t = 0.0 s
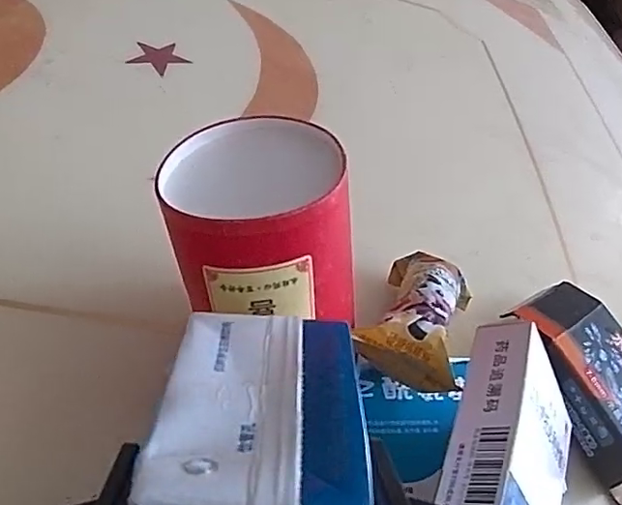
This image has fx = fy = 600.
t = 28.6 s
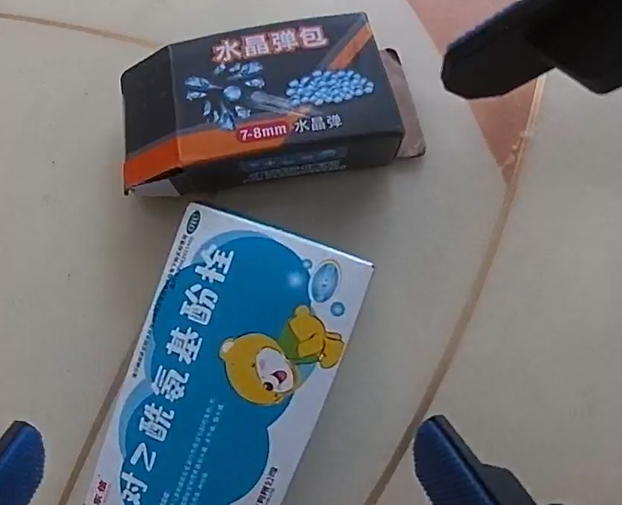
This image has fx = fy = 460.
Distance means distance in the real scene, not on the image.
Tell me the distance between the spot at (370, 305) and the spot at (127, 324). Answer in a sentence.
Going straight from the spot at (370, 305) to the spot at (127, 324) covers 86 mm.
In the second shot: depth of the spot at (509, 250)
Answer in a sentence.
The distance from the camera to the spot at (509, 250) is 160 mm.
